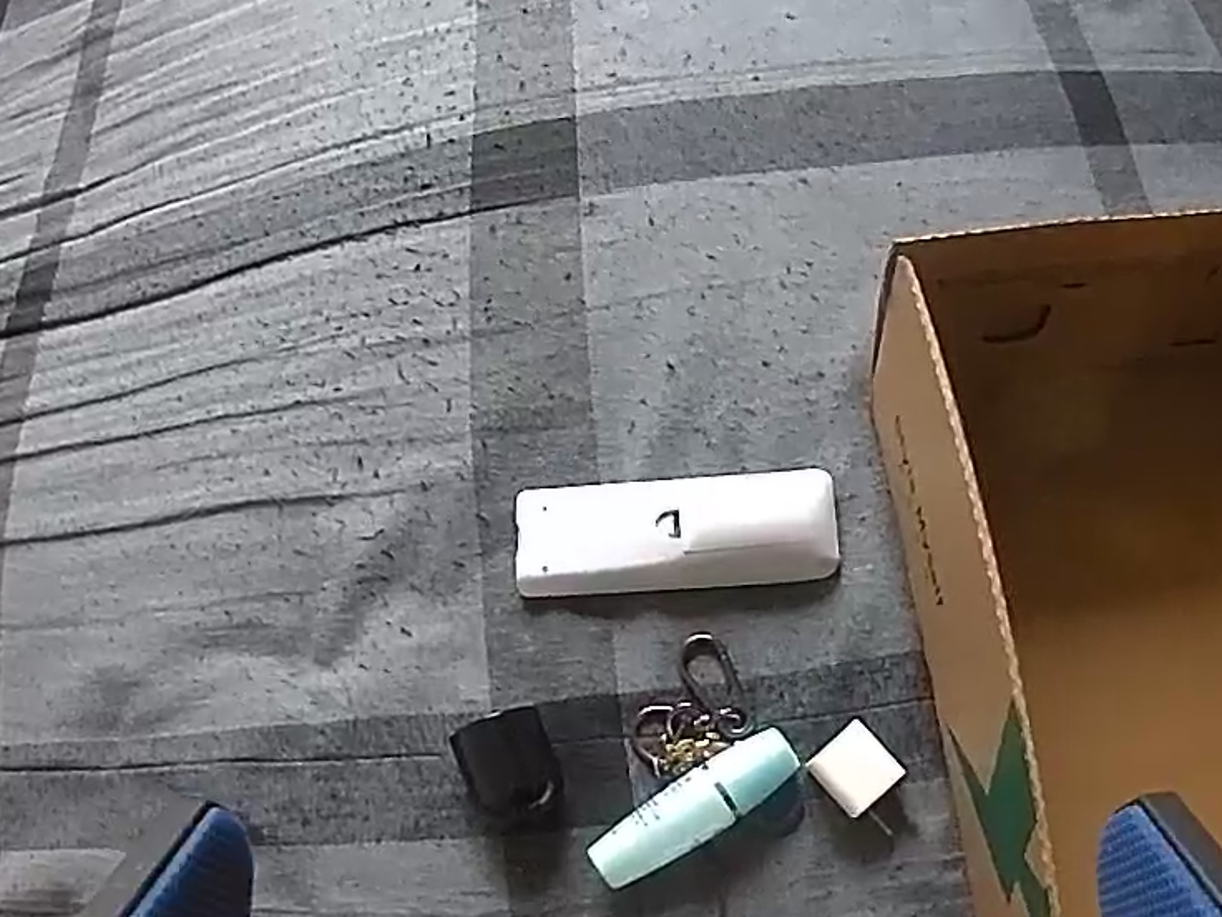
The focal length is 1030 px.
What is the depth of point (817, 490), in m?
0.42
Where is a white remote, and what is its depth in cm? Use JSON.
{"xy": [734, 529], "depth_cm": 41.7}
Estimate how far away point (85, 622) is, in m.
0.44
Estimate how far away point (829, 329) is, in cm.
45.8
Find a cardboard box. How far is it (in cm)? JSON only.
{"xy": [1204, 552], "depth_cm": 41.1}
